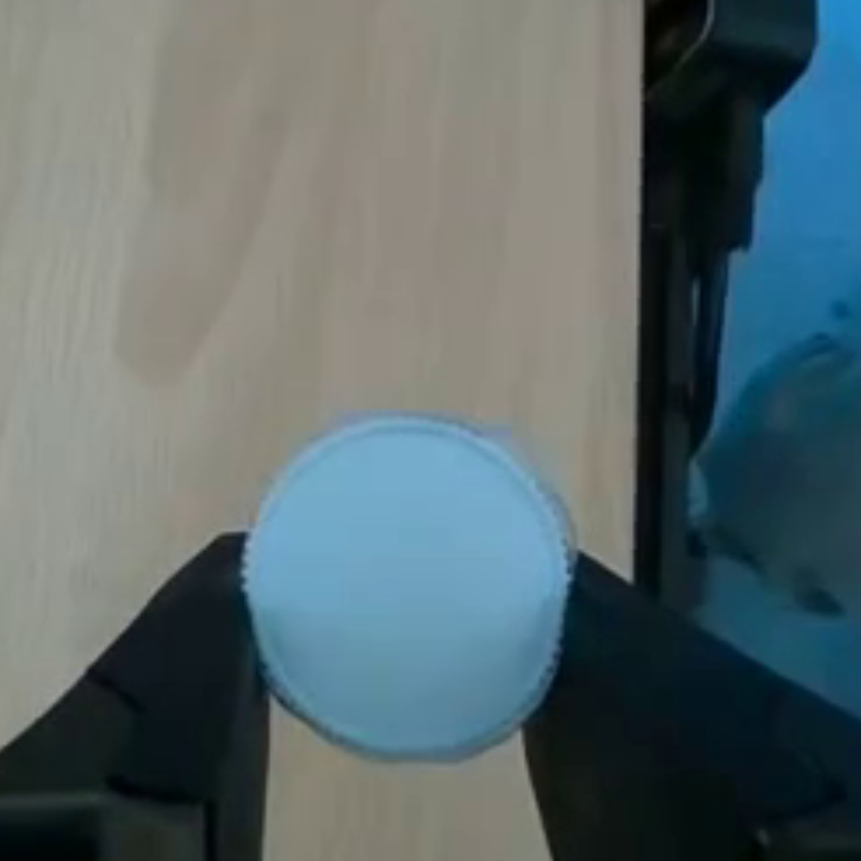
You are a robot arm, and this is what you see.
Side to side, the width of the white cap at pixel (407, 565) is about 26 mm.
The range from the camera to the white cap at pixel (407, 565) is 92 mm.
